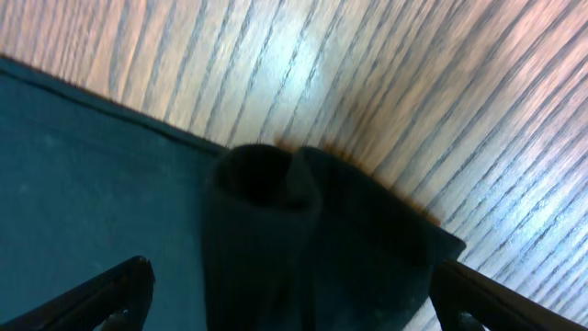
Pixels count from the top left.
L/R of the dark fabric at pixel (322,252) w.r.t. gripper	Right.
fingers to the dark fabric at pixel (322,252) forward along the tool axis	3.0 centimeters.
